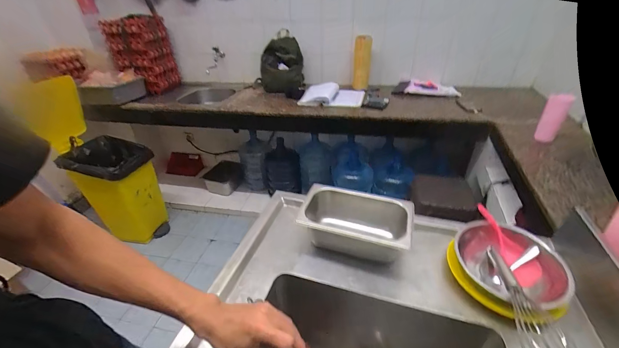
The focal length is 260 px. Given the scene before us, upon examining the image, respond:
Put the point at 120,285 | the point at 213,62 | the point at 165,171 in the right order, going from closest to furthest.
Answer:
the point at 120,285, the point at 213,62, the point at 165,171

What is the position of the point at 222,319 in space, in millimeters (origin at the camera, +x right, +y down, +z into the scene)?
(-125, 209, 381)

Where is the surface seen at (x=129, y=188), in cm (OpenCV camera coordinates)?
(-111.0, 8.7, 163.3)

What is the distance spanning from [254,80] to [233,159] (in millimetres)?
730

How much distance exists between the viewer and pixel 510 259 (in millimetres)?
595

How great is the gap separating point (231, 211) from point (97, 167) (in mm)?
896

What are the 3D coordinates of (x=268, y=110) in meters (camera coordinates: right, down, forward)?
(-0.230, -0.362, 1.501)

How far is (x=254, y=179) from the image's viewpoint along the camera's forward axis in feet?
7.336

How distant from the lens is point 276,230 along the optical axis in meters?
0.753

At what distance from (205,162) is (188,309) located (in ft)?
7.389

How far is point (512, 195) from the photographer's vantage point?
1.178 m

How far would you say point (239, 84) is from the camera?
1921 mm

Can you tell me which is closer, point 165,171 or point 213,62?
point 213,62

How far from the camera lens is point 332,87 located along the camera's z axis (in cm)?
171.8

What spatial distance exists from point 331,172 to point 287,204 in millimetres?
1232

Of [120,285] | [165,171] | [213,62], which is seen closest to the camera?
[120,285]

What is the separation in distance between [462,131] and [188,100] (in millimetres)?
1700

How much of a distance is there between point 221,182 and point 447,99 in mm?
1682

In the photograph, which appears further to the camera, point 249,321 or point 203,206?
point 203,206

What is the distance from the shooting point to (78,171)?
1.429m

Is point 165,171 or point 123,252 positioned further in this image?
point 165,171

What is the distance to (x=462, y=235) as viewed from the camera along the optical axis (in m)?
0.640

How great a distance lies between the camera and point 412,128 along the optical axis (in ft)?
5.074
